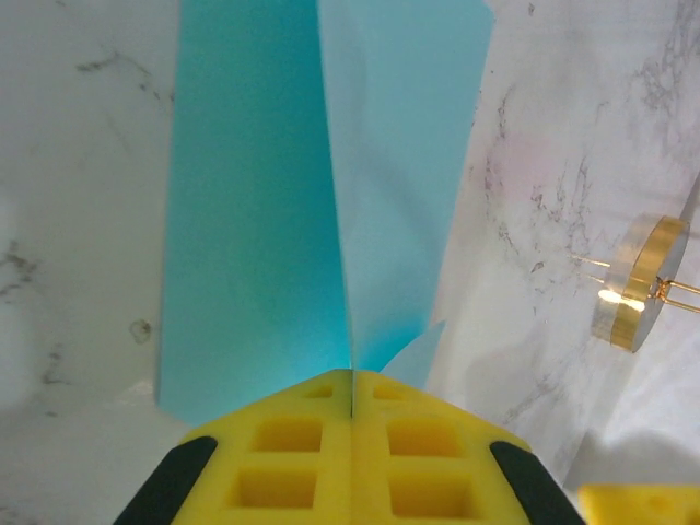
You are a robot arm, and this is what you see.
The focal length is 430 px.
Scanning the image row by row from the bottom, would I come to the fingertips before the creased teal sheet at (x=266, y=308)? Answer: yes
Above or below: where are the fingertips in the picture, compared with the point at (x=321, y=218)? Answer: below
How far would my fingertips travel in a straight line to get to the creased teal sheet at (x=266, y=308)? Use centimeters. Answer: 3.0
